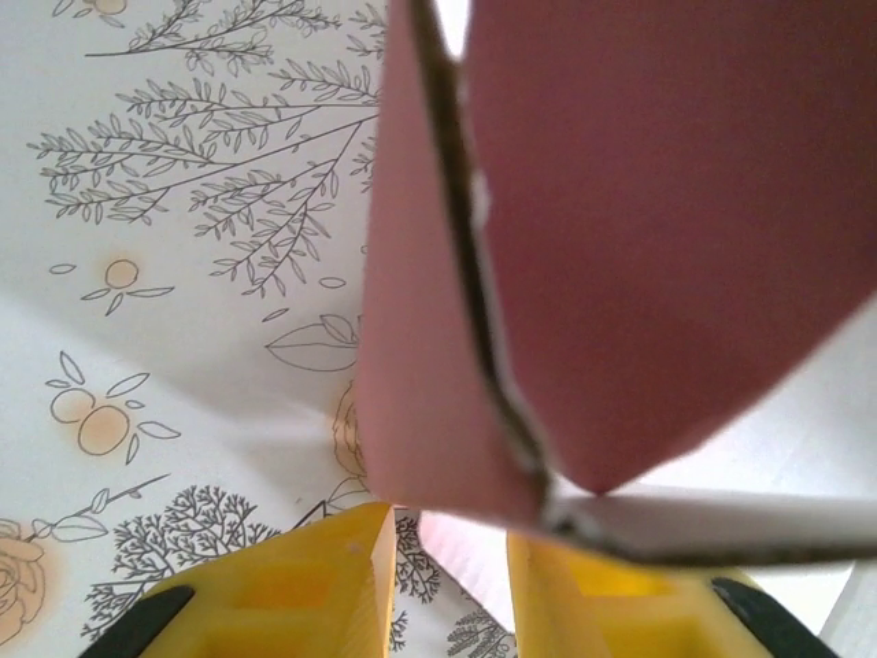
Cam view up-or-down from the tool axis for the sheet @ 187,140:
up
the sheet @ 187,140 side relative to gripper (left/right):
left
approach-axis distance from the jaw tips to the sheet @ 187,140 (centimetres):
9.8
